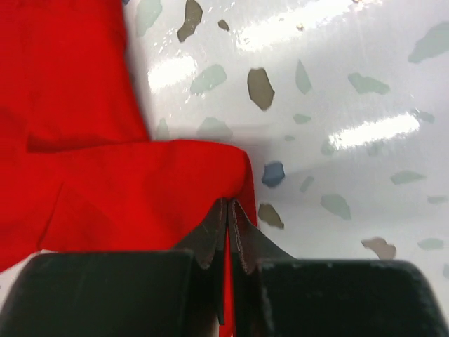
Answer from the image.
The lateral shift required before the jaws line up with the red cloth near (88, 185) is 85 millimeters to the left.
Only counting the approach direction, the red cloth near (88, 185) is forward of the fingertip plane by 19 millimeters.
